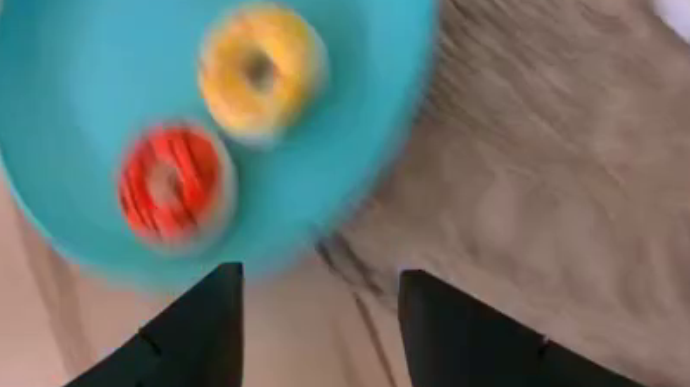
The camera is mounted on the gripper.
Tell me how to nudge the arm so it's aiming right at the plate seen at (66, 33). Left: 10.5 centimetres, then up: 3.8 centimetres
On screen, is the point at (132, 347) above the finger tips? No
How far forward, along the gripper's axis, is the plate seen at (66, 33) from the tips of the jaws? Around 16.1 centimetres
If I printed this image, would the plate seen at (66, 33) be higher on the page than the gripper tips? Yes
